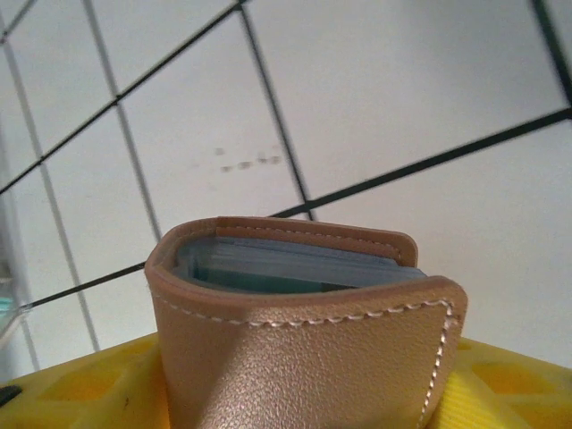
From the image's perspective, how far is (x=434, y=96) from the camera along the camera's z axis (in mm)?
128

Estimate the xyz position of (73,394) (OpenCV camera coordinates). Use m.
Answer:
(-0.041, 0.034, 0.068)

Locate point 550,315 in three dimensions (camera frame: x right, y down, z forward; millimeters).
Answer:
(90, 33, 119)

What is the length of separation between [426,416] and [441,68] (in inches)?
4.47

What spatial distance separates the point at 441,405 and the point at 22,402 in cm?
7.7

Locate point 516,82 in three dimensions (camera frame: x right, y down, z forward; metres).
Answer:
(0.076, -0.045, 0.116)

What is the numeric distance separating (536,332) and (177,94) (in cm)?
19.2

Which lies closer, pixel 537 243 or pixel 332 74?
pixel 537 243

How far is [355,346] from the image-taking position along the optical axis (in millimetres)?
54

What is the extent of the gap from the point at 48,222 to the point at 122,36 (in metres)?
0.154

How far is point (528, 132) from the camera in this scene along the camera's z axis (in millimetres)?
116

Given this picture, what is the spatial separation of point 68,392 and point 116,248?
0.178 m

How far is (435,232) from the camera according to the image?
13.4cm

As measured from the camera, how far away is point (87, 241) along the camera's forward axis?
0.808ft

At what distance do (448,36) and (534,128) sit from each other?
43 mm

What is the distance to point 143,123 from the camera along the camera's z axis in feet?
0.670

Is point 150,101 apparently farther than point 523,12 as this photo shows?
Yes

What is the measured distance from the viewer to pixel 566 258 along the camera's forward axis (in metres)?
0.115

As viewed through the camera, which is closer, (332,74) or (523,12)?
(523,12)

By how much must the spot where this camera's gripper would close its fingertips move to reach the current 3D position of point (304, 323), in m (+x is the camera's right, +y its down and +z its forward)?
(0.001, -0.019, -0.041)

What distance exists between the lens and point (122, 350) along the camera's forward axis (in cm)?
7.8

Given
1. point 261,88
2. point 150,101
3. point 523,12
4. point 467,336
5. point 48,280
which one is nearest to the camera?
point 523,12

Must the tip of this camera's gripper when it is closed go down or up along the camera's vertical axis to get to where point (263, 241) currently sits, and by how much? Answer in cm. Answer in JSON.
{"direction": "up", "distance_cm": 2.9}

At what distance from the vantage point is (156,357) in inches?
2.94

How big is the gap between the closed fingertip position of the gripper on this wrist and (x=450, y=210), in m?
0.079

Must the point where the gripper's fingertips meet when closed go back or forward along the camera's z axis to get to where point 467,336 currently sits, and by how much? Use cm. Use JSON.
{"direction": "forward", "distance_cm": 4.0}

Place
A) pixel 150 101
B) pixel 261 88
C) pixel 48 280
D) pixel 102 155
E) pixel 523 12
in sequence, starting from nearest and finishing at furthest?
pixel 523 12 → pixel 261 88 → pixel 150 101 → pixel 102 155 → pixel 48 280
